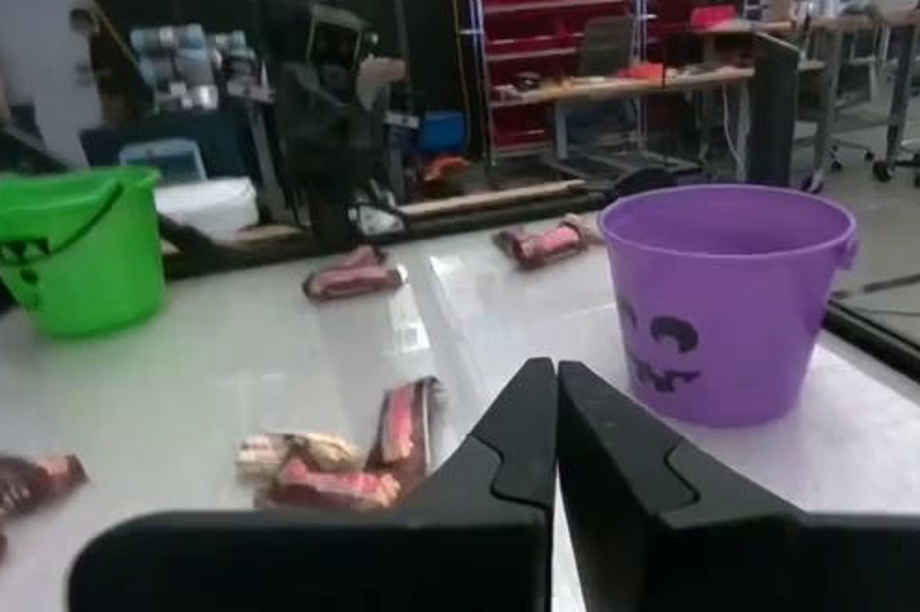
Which side of the frame should the arm head for if it wants to avoid the dark brown candy bar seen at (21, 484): right or left? right
Seen from the camera, to align the gripper with the dark brown candy bar, should I move the gripper left or right? left
After a pan to centre the purple bucket seen at (753, 276) that goes twice as far as needed, on which side of centre does the purple bucket seen at (753, 276) end up, left or right? left
